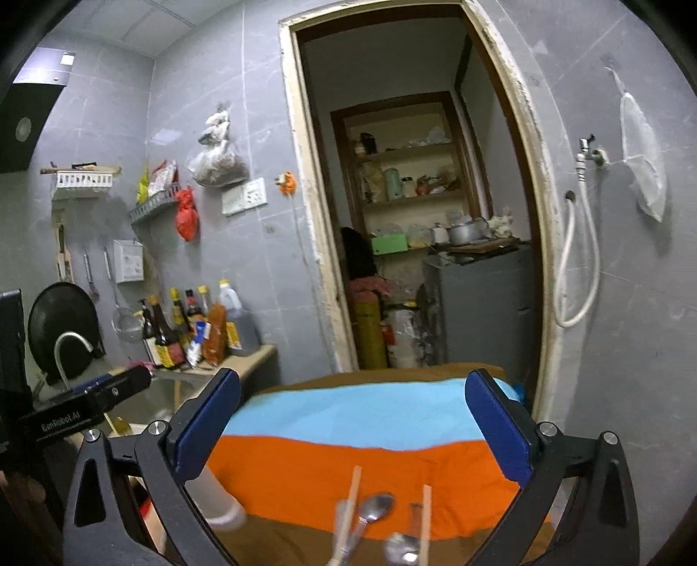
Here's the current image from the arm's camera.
Q1. Tell me the distance from the viewpoint to the spot at pixel column 383, row 447.
A1. roughly 347 mm

Q2. Tell me the distance between the camera and the spot at pixel column 271, row 286.
A2. roughly 838 mm

Q3. Estimate depth: the spot at pixel column 266, row 376.
A3. roughly 921 mm

